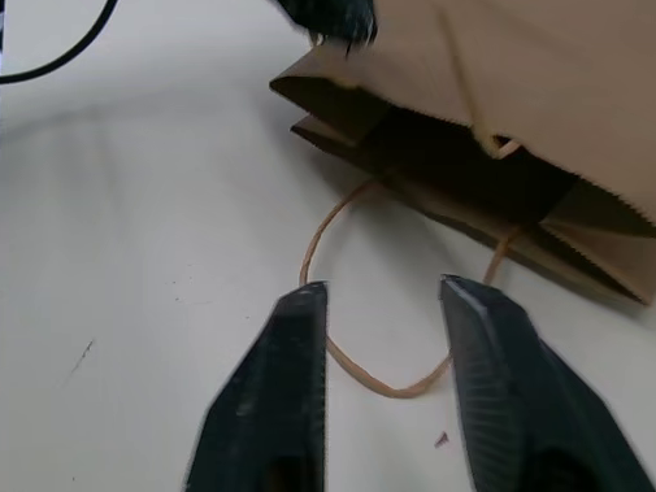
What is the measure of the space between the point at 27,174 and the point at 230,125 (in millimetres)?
116

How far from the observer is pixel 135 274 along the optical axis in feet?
0.769

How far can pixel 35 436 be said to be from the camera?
19.0 cm

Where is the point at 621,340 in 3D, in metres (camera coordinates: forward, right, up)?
(0.199, 0.116, -0.037)

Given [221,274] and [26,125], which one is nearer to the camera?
[221,274]

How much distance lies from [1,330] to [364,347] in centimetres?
15.6

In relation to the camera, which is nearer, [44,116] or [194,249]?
[194,249]

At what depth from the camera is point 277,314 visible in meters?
0.079

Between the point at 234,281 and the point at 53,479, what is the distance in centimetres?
10.0

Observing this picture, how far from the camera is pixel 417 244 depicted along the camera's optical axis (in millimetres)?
241

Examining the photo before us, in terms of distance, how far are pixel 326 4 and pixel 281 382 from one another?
0.150m

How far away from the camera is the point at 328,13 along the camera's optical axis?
0.588ft

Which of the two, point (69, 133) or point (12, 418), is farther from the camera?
point (69, 133)

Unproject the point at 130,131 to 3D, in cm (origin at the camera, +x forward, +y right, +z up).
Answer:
(30.3, -11.7, 6.8)

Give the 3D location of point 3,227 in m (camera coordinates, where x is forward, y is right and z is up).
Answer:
(0.260, -0.165, 0.009)

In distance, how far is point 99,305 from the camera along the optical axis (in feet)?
0.738

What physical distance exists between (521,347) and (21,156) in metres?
0.311

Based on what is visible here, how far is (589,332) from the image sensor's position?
202 mm

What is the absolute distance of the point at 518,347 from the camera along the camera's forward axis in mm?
70

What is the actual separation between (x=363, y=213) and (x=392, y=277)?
41mm

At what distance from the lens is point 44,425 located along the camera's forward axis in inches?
7.57
